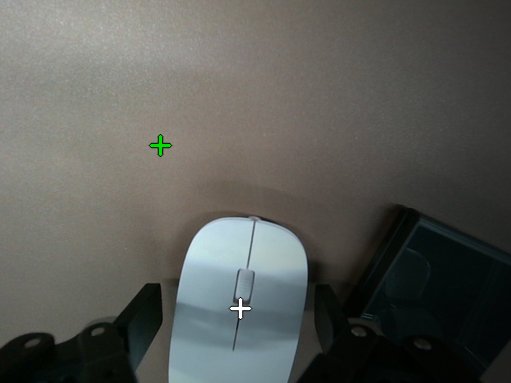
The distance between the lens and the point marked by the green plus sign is 5.4 inches.
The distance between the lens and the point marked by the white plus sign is 5.3 inches.
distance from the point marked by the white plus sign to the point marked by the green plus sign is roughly 3.1 inches
